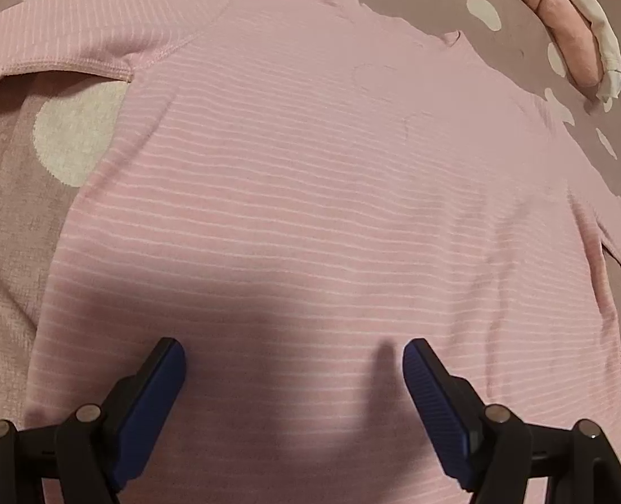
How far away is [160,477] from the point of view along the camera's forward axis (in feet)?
0.282

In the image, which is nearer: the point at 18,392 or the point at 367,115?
the point at 18,392

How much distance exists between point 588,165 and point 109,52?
0.504 m

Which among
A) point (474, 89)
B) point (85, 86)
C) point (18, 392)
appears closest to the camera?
point (18, 392)

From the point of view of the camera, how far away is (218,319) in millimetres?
115

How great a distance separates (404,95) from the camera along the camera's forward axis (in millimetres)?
209

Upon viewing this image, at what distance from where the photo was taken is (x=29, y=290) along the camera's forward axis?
9.4 centimetres

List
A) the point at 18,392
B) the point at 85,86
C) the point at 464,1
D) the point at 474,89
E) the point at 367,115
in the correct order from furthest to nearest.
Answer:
the point at 464,1, the point at 474,89, the point at 367,115, the point at 85,86, the point at 18,392

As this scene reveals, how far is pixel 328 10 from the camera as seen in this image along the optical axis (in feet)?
0.760

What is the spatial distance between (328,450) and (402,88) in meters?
0.217

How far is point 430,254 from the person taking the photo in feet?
0.531

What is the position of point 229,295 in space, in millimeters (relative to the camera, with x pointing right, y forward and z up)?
(-29, 120, -16)

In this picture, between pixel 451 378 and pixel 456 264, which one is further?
pixel 456 264

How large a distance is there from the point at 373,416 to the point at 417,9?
39.5 cm

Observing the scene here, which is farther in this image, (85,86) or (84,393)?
(85,86)

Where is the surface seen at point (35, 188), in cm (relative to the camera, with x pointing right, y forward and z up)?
(-11.3, 10.8, 2.7)

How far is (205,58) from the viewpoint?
16.1 centimetres

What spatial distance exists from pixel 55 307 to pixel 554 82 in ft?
2.095

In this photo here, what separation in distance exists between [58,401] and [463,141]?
259 mm

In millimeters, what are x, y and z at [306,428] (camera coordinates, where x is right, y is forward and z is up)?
(-1, 110, -61)

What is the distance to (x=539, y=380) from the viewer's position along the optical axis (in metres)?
0.161

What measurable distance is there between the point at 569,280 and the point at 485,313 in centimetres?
12.0

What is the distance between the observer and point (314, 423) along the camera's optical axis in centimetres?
11.1
